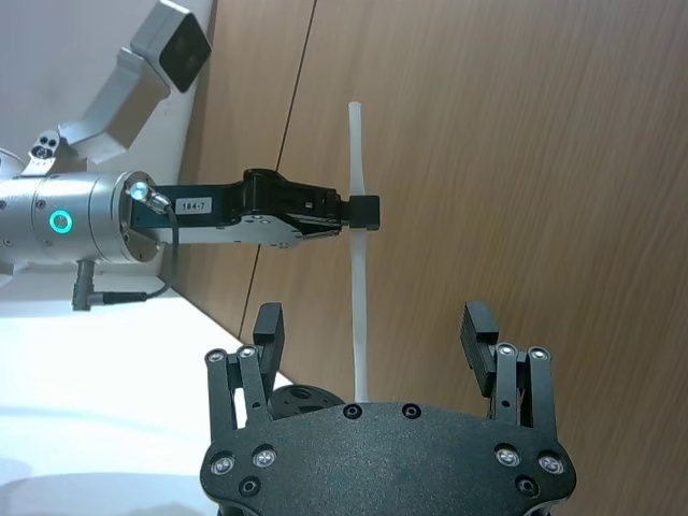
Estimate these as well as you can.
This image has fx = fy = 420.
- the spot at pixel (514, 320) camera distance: 420 mm
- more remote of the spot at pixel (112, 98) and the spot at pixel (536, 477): The spot at pixel (112, 98)
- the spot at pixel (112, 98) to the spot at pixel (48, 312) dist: 619 mm
